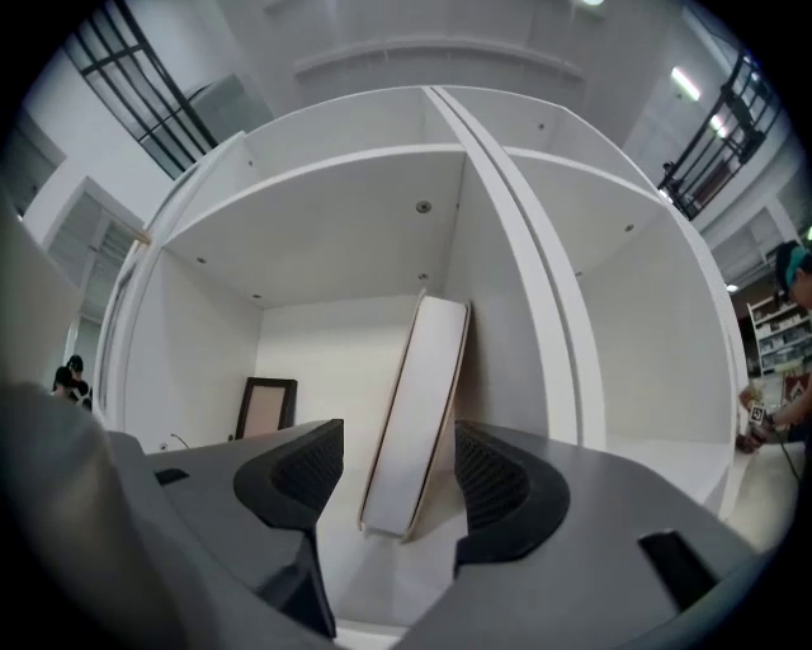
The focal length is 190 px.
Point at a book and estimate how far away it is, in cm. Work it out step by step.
Position in the image: (414, 420)
Endpoints: (388, 410), (446, 426)
Span in the image = sqrt((446 - 388)**2 + (426 - 410)**2) = 60 px
Actual span ~ 4.6 cm
Depth = focal length * actual span / span in the image = 190 * 4.6 / 60 = 14.6 cm
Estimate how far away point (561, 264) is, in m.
0.081
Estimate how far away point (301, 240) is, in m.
0.199
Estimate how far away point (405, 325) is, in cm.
32.4
